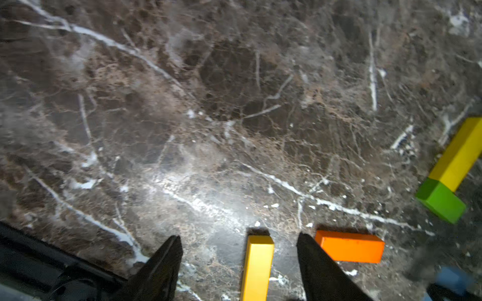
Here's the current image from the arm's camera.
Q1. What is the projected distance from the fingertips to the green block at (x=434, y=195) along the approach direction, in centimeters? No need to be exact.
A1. Around 10 cm forward.

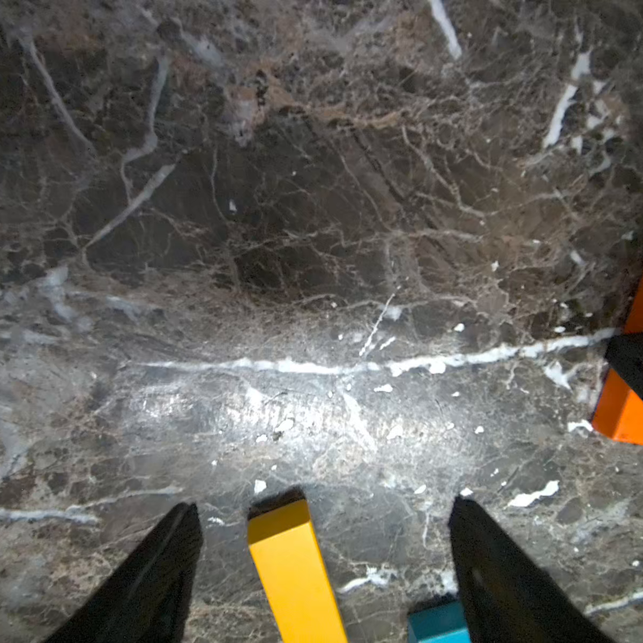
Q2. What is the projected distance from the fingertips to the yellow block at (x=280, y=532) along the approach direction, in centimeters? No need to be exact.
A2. Around 4 cm forward.

